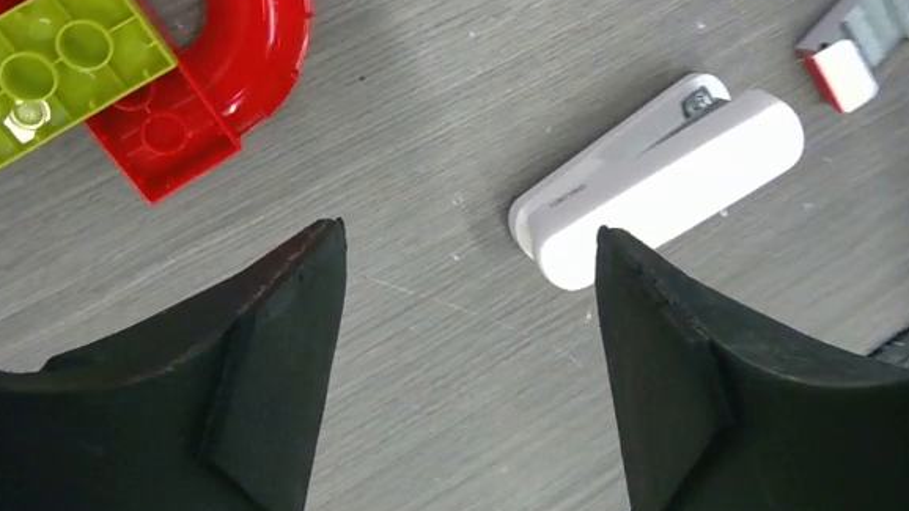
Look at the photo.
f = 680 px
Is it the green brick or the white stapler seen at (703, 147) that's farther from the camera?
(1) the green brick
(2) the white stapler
2

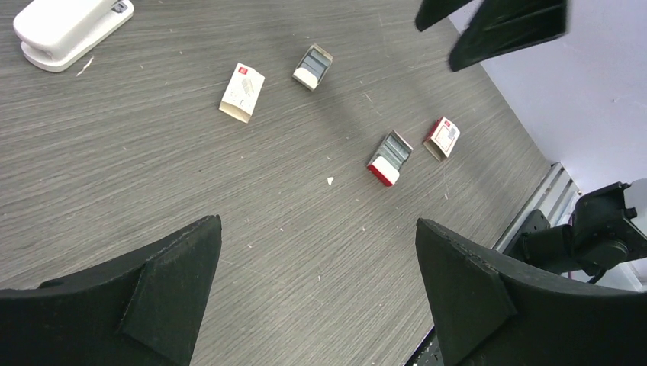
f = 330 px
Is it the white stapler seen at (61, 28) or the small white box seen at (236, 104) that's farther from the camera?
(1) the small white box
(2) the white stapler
1

